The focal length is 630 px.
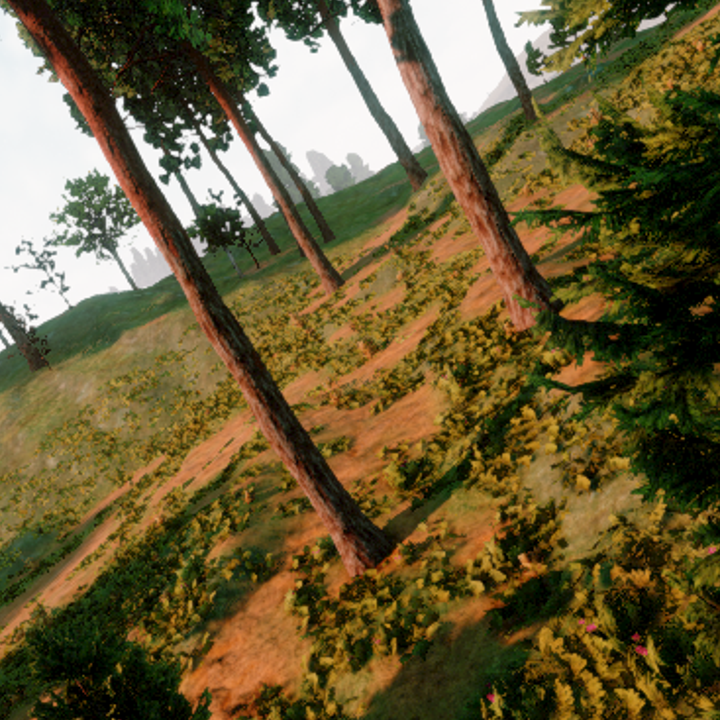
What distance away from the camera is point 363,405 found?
17.5 meters

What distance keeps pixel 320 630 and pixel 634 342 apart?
835 cm

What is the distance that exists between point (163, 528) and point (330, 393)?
6633 mm

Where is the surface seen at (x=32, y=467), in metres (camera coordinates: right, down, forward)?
(-18.20, 6.08, 33.50)

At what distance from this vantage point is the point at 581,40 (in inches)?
99.1

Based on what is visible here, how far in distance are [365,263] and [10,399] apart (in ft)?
87.9

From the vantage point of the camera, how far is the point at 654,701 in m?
5.36

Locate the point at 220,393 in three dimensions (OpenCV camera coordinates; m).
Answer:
(-6.55, 1.66, 28.86)

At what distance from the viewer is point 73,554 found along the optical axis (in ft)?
82.4

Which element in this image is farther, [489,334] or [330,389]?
[330,389]

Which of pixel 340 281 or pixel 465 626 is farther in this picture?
pixel 340 281

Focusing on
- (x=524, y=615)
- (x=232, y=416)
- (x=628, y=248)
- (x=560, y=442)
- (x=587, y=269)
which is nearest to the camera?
(x=628, y=248)

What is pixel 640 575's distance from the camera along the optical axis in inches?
246

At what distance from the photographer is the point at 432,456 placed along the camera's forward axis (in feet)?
41.7

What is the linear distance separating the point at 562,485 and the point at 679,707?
348cm

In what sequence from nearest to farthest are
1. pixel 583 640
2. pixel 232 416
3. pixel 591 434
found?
pixel 583 640, pixel 591 434, pixel 232 416

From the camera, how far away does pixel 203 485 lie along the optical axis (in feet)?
62.1

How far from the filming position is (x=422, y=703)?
6890 mm

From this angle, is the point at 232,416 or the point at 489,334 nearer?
the point at 489,334

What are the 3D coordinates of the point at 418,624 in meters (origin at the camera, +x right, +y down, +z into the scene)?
(0.75, 3.49, 8.08)

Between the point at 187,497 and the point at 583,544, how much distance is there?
14.5 metres

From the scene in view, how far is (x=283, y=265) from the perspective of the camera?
4261 centimetres

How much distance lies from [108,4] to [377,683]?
3159 cm
